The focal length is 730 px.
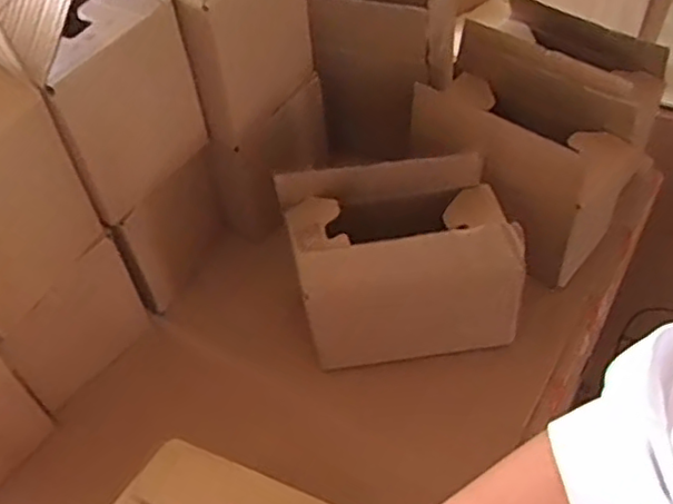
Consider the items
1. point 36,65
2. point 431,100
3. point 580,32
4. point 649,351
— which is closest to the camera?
point 649,351

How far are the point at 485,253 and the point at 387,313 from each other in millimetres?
108

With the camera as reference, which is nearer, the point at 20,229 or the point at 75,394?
the point at 20,229

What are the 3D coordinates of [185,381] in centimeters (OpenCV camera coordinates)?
(-15.1, 12.9, 72.8)

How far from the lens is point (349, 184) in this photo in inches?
26.42

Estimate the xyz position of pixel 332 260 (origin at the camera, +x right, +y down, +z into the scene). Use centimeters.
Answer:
(-0.3, 0.8, 60.8)

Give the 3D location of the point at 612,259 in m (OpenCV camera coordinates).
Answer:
(0.303, 0.009, 0.786)

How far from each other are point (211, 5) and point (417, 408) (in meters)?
0.40

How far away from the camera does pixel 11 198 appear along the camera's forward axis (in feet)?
1.80

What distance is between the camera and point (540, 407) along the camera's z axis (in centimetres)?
69.4

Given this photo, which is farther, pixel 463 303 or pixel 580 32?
pixel 580 32

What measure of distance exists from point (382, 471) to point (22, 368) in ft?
1.08

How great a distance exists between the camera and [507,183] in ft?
2.34

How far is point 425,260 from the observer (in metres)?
0.60

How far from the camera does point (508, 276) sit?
63.2cm

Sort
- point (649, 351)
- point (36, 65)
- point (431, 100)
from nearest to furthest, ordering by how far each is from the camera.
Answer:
point (649, 351) → point (36, 65) → point (431, 100)

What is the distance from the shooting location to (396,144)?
887 millimetres

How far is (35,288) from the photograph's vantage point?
603 millimetres

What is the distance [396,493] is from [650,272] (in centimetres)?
68.2

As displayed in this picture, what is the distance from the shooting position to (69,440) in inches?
27.90

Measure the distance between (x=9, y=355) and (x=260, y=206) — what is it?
0.984 feet

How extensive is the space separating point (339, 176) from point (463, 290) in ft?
0.50

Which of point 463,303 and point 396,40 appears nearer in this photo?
point 463,303
